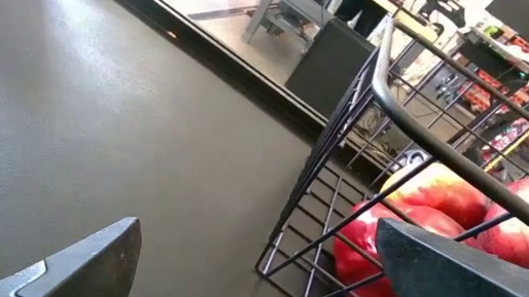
Q1. What move in the plane perpendicular to the gripper's axis makes the tool tip face the dark red apple at pixel x=512, y=242 head-on?
A1. 134 mm to the right / 37 mm down.

Q2. How far away along the pointing direction is the dark red apple at pixel x=512, y=242 from the gripper fingertips?
A2. About 55 mm.

